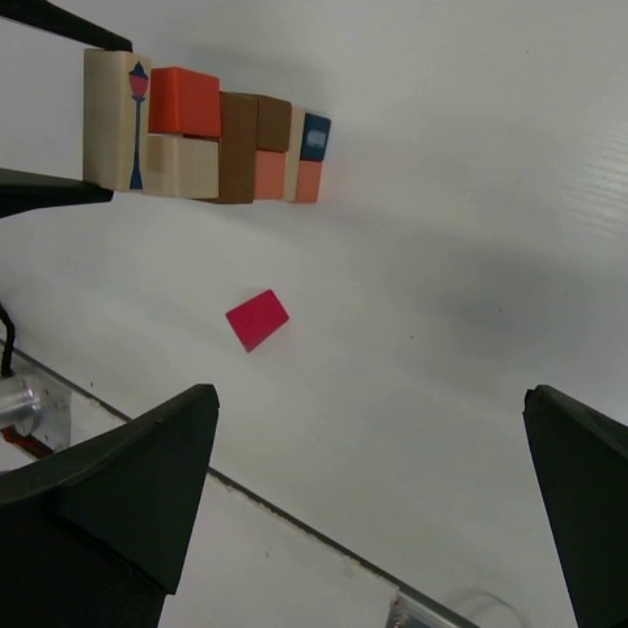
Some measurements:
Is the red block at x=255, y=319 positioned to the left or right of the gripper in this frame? left
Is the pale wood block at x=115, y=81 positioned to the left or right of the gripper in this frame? left
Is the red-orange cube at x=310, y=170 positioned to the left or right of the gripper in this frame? left
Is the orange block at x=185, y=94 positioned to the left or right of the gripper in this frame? left
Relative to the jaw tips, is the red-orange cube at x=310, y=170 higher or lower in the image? higher
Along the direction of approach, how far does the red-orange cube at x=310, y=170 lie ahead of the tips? 23.3 cm
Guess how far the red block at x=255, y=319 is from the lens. 40.4 cm
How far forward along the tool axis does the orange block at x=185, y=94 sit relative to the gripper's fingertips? 16.5 cm
